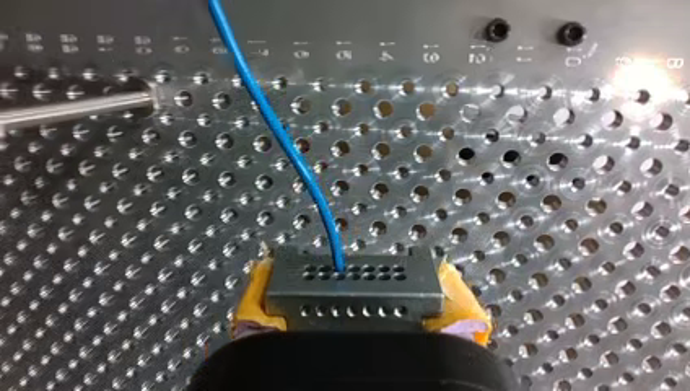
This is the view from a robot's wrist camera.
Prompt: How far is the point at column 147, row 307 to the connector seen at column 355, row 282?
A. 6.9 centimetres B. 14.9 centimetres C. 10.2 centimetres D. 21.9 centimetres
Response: D

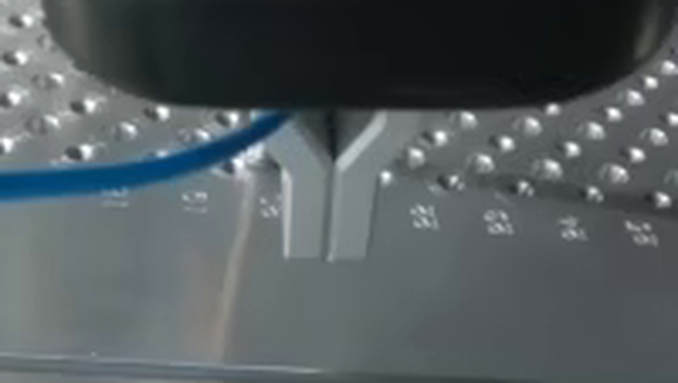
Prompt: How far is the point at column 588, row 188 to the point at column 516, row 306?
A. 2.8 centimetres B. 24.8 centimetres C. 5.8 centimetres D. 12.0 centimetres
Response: C

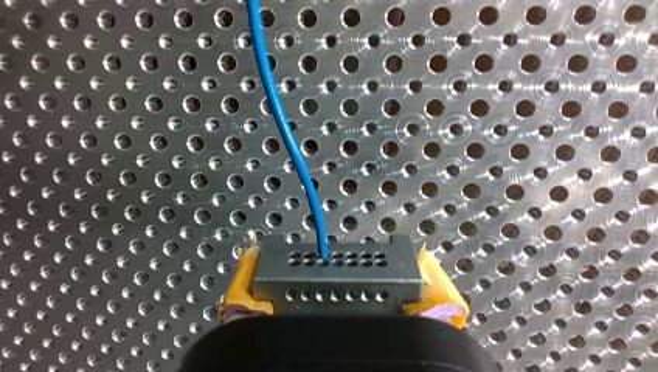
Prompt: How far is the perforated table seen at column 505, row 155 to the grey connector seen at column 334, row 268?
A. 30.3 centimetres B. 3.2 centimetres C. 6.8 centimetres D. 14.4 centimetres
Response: D

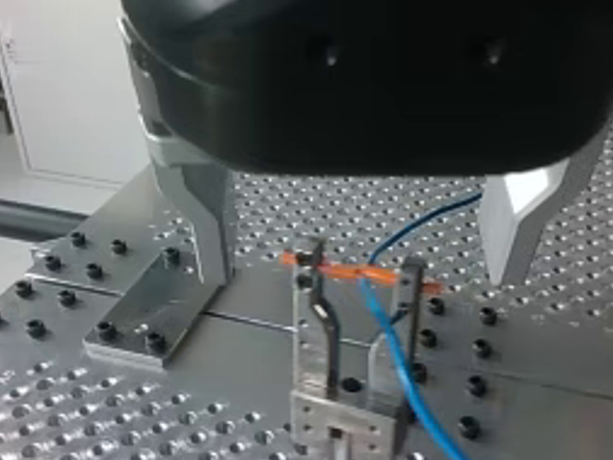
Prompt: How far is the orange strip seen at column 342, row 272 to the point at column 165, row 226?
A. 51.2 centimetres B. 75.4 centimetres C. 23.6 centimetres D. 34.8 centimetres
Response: D

